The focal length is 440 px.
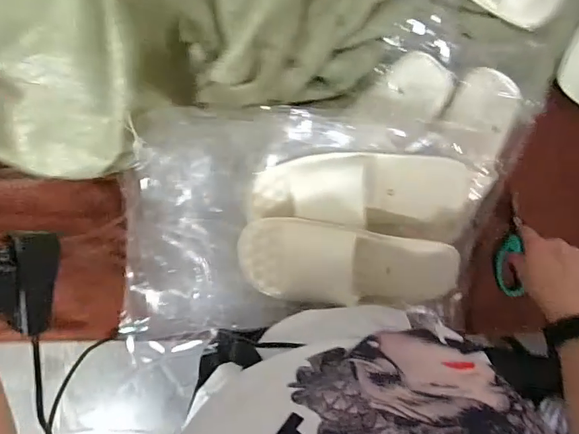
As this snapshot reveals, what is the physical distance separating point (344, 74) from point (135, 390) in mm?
1154

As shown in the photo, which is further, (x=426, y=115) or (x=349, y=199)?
(x=426, y=115)

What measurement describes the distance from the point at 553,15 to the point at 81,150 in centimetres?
64.7

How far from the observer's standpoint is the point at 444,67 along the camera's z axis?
0.60 m

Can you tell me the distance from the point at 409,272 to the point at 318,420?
0.33m

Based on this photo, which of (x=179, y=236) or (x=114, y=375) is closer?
(x=179, y=236)

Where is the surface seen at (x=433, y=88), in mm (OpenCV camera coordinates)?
(195, -171, 599)

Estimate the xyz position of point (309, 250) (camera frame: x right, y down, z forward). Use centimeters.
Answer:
(2.5, 4.2, 53.4)

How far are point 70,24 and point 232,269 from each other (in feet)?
1.05

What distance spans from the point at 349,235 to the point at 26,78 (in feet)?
1.29

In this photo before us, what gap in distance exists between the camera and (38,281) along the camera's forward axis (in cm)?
30.5

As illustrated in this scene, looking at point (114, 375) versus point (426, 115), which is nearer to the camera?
point (426, 115)

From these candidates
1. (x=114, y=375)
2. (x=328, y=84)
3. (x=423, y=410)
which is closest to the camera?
(x=423, y=410)

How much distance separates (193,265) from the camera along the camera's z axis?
57.0cm

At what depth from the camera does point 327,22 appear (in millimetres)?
527

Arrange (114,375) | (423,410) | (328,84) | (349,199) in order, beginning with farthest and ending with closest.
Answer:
(114,375) → (328,84) → (349,199) → (423,410)

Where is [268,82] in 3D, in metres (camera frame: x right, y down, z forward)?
(-0.023, -0.150, 0.514)

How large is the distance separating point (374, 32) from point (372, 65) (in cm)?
4.3

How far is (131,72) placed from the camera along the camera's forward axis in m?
0.47

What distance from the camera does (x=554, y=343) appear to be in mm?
447

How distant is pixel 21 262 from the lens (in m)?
0.30

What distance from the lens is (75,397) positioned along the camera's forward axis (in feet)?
4.19

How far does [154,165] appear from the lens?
0.57 m
